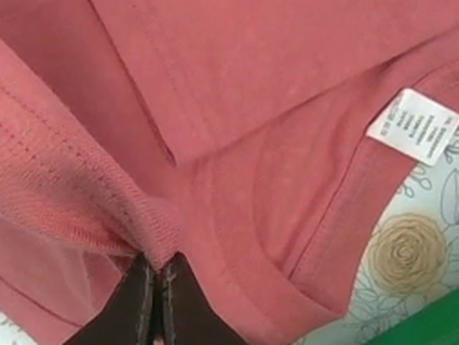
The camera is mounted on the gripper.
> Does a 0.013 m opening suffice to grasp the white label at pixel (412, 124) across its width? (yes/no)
no
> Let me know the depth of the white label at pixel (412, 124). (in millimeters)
310
